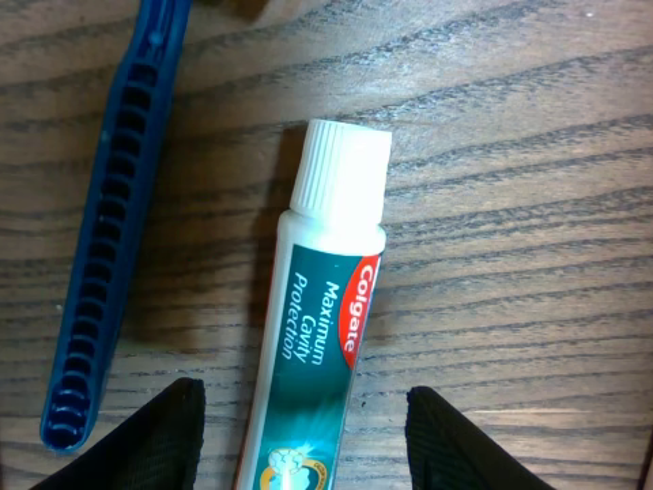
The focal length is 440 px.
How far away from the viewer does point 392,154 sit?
10.1 centimetres

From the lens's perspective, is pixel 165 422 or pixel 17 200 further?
pixel 17 200

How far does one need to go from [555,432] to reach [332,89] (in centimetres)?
11.3

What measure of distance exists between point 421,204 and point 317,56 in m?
0.04

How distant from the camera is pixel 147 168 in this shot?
0.290 ft

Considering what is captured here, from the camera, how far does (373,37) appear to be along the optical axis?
0.09m

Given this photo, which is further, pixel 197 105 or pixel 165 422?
pixel 197 105

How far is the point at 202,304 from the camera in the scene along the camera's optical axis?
105 millimetres

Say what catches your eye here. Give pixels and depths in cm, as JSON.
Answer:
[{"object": "toothpaste tube", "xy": [323, 300], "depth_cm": 8.5}]

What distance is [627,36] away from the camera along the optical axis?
0.10 m

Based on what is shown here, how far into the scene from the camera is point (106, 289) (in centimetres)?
9.2

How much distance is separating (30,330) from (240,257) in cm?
5.3

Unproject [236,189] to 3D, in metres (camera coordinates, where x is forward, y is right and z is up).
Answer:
(0.099, -0.020, 0.012)

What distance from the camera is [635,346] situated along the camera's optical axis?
12.4 cm

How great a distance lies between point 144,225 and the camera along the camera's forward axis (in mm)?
97

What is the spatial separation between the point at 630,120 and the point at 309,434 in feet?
0.34

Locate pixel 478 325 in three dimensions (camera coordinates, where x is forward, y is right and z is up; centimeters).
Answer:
(11.6, 3.9, -2.1)

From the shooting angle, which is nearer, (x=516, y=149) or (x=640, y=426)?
(x=516, y=149)
